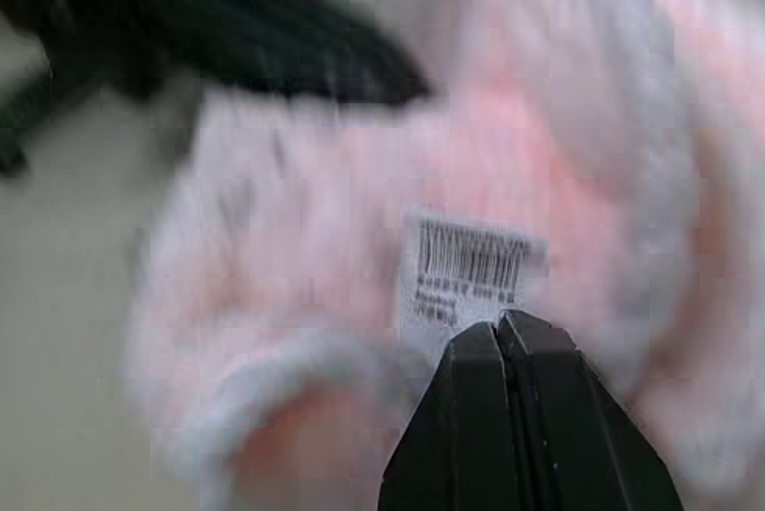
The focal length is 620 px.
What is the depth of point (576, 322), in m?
0.093
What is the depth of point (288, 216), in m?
0.117
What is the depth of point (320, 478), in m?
0.086
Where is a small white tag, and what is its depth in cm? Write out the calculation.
Location: (466, 272)
Opposite edges: (398, 282), (522, 307)
Size in pixels = √((522 − 398)² + (307 − 282)²) = 126 px
True size ≈ 2.3 cm
Distance = focal length × true size ÷ size in pixels = 620 × 2.3 ÷ 126 = 11.3 cm
